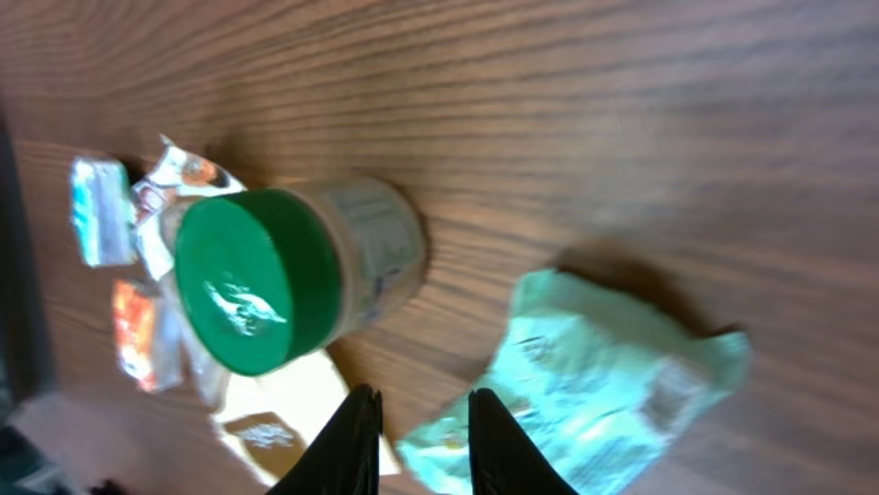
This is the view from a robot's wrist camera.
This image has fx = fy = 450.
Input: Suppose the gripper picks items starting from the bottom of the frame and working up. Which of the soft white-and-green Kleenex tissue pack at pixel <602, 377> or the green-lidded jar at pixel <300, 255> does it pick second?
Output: the green-lidded jar
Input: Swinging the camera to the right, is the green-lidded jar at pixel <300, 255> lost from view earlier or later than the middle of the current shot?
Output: earlier
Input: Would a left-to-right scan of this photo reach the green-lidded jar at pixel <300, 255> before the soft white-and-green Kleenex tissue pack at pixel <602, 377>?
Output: yes
